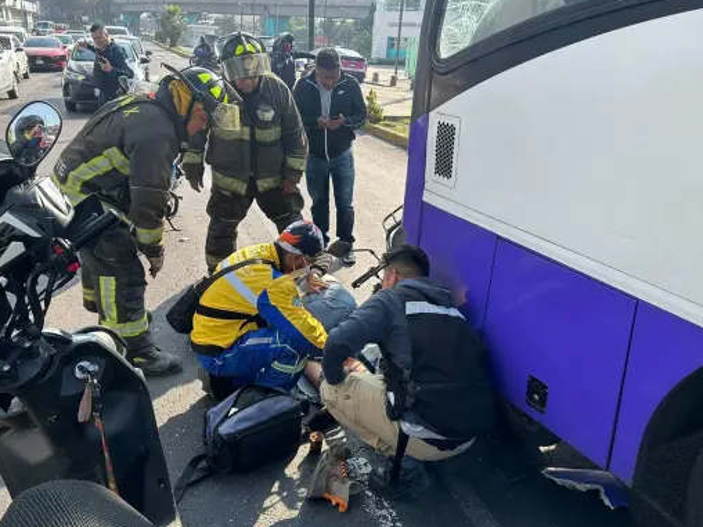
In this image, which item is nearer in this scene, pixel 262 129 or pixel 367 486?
pixel 367 486

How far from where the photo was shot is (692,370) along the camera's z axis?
1998 mm

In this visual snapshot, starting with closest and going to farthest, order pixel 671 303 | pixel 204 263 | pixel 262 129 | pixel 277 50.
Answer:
pixel 671 303
pixel 262 129
pixel 204 263
pixel 277 50

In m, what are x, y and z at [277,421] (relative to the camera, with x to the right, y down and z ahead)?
(-0.36, 0.77, 3.21)

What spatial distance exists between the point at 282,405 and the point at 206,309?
756 millimetres

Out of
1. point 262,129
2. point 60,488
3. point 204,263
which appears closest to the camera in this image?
point 60,488

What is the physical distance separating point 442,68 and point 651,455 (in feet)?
7.02

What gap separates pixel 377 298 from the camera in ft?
9.70

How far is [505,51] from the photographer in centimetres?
274

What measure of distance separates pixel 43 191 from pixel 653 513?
2842 millimetres

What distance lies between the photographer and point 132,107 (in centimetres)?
386

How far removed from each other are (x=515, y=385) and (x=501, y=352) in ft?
0.50

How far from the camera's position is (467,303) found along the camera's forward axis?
312 cm

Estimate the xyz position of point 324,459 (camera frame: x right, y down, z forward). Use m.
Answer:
(-0.13, 0.93, 3.11)

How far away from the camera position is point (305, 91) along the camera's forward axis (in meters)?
6.50

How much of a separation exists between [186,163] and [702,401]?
413cm

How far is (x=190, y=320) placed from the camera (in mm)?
4021

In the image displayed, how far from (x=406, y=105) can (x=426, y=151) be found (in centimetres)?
1809

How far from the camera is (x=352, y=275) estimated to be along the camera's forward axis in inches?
240

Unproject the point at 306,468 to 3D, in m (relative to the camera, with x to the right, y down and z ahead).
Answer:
(-0.22, 1.02, 3.29)

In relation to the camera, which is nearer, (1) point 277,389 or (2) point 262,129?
(1) point 277,389

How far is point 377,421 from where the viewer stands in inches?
125

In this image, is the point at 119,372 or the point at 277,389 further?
the point at 277,389
